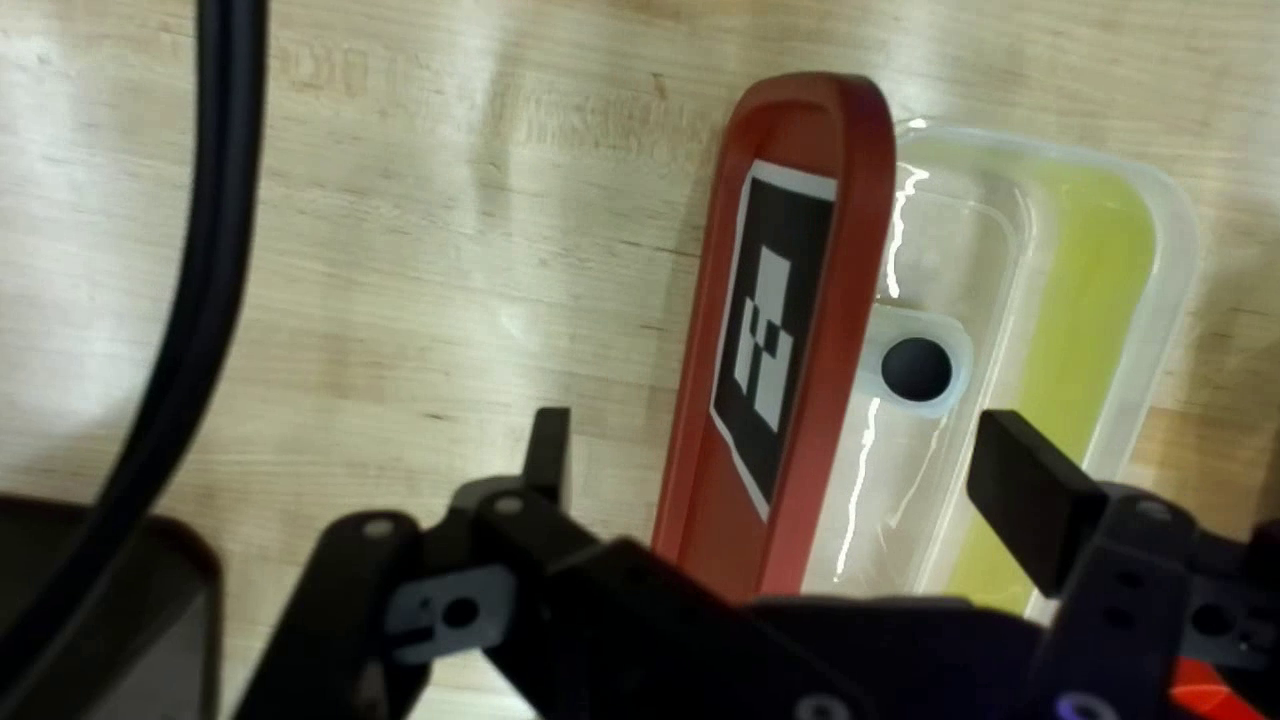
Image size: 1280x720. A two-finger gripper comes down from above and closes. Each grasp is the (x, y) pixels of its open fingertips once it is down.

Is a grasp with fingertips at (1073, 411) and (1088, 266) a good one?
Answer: No

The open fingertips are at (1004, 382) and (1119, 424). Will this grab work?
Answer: Yes

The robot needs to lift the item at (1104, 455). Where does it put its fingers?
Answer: [[1054, 201], [1183, 284]]

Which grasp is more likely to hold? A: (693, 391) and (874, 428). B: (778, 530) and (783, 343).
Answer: A

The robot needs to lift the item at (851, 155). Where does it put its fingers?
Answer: [[694, 255], [907, 355]]

